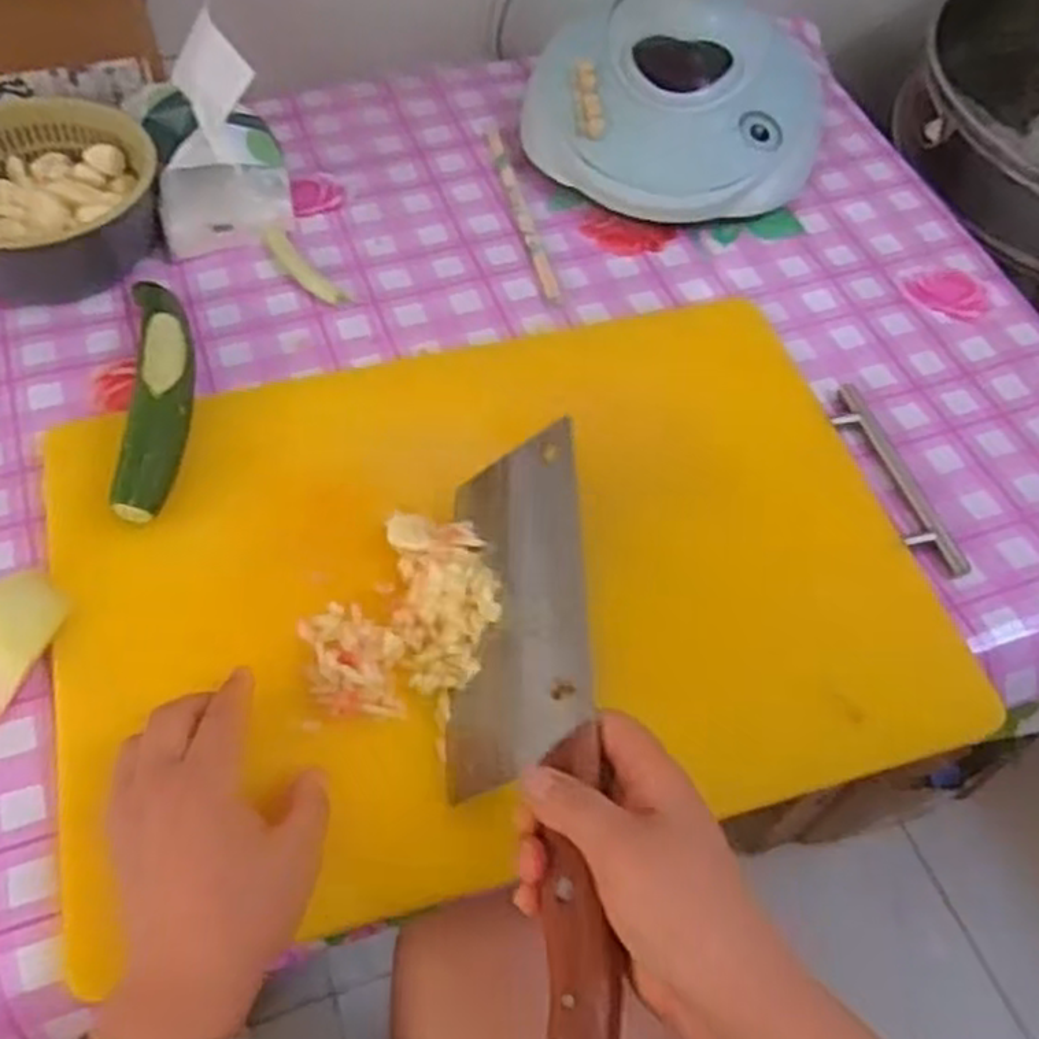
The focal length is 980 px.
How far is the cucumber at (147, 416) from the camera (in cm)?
60.6
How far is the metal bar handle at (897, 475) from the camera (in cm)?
60.6
